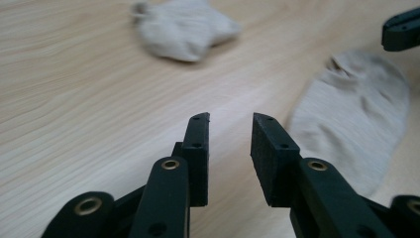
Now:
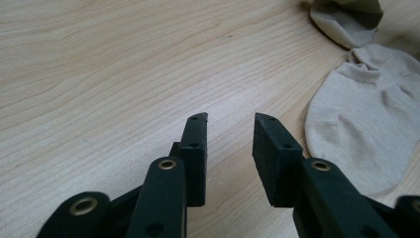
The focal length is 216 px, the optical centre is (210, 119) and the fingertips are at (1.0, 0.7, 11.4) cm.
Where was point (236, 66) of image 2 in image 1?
[221, 77]
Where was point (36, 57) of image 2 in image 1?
[28, 74]
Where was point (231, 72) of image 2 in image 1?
[216, 83]
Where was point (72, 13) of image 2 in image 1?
[63, 29]
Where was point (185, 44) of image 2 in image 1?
[173, 56]
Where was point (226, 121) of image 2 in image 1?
[212, 131]
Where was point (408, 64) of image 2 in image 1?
[387, 69]
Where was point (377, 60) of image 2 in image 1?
[357, 67]
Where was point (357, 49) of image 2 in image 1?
[336, 56]
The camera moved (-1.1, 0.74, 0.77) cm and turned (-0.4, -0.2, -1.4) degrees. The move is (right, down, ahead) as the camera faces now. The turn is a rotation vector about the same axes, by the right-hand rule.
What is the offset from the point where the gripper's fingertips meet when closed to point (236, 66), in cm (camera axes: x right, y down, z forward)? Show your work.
In image 1: (221, 77)
Lens distortion: small
Corrected for the turn = (221, 77) rotated by (0.4, 0.2, 1.4) degrees = (223, 76)
Disparity in x = 223 - 236 = -13 px
Pixels from centre = 223 - 210 = 13 px
Depth = (focal length · move right - pixels from centre · move ahead) / disparity = (216 · (-1.1) - 13 · 0.77) / (-13) = (-237.6 - 10.01) / (-13) = -247.61 / (-13) = 19.0 cm
Right of the camera = (x - centre x) · depth / focal length = (236 - 210) · 19.0 / 216 = 2.3 cm
Down from the camera = (y - centre y) · depth / focal length = (66 - 119) · 19.0 / 216 = -4.7 cm
Offset = (right, down, depth) - fingertips = (2.3, -4.7, 19.0) - (1.0, 0.7, 11.4) = (1.3, -5.4, 7.6) cm
Between the fingers? no
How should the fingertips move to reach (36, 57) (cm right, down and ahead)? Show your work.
In image 1: (28, 74)
Lens distortion: small, but there's too little parallax to triangulate reliably
Depth ≈ 17.3 cm
Right of the camera ≈ -14.1 cm
Down from the camera ≈ -5.0 cm
Offset = (right, down, depth) - fingertips = (-14.1, -5.0, 17.3) - (1.0, 0.7, 11.4) = (-15.1, -5.7, 5.9) cm
Between the fingers? no
